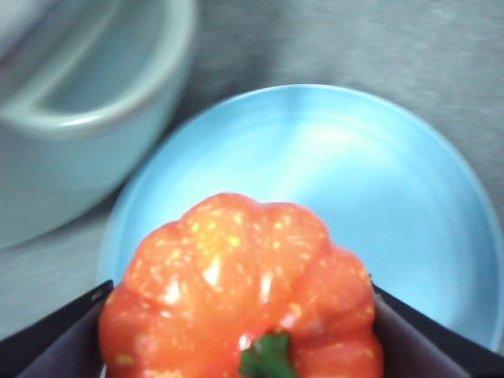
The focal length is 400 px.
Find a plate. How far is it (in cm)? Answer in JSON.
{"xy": [411, 188], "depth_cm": 23.0}
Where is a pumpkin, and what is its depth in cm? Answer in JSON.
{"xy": [241, 305], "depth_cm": 9.1}
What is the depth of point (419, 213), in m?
0.229
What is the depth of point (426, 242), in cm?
22.7
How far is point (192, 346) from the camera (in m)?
0.091
